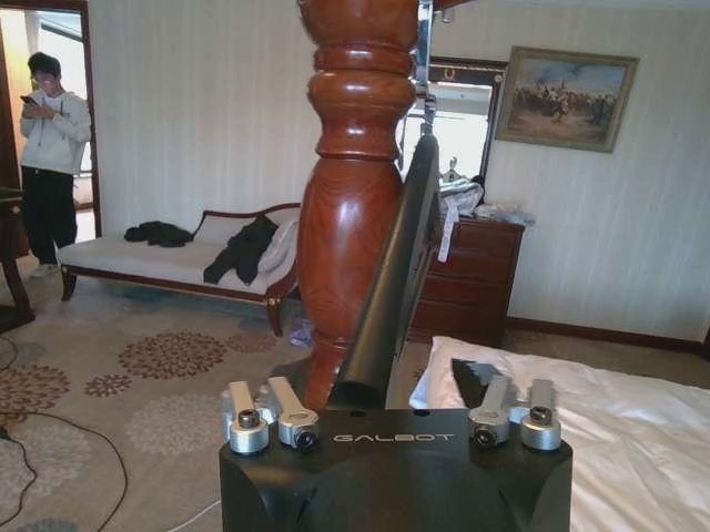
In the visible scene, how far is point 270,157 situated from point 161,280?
4.024 feet

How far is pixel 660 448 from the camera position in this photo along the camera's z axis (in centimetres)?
108.3

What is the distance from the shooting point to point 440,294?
296.3 centimetres

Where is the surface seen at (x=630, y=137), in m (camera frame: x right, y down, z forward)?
(1.892, -0.927, 3.002)

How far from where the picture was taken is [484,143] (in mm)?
3103

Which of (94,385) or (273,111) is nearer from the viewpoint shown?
(94,385)

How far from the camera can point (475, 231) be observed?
2.828m

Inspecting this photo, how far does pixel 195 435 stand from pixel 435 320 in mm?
1721

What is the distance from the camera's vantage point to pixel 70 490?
1.534 meters

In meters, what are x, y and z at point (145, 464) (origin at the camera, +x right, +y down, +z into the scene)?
(-0.823, 0.754, 1.689)

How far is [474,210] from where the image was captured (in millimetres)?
2905

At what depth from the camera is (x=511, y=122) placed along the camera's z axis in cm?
307.3

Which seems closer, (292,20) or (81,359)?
(81,359)

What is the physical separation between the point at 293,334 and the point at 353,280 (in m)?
2.600

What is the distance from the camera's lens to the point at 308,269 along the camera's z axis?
0.303 meters

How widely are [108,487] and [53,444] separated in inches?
14.53

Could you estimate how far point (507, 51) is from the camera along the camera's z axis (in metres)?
2.965

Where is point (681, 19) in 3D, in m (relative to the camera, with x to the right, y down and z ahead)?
(2.077, -1.618, 2.786)

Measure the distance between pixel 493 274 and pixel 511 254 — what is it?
0.578 ft

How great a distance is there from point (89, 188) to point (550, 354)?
13.250ft

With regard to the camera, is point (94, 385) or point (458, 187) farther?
point (458, 187)

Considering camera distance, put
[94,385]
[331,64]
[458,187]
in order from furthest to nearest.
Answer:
[458,187] → [94,385] → [331,64]

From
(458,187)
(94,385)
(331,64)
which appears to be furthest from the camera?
(458,187)
